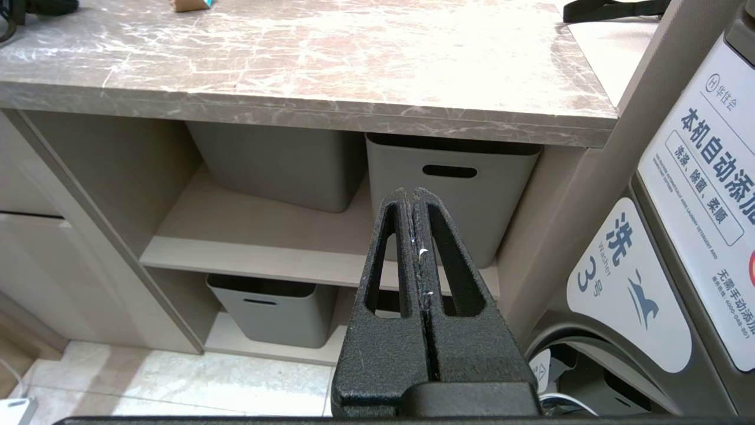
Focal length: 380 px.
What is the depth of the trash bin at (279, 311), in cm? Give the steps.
True span ~ 27.2 cm
Edge pixels: (223, 305), (331, 317)
Span in pixels = sqrt((331 - 223)**2 + (317 - 305)**2) = 109 px
Distance = focal length * true span / span in pixels = 380 * 27.2 / 109 = 94.8 cm
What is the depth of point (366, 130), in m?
0.423
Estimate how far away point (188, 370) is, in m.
1.070
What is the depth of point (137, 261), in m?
0.776
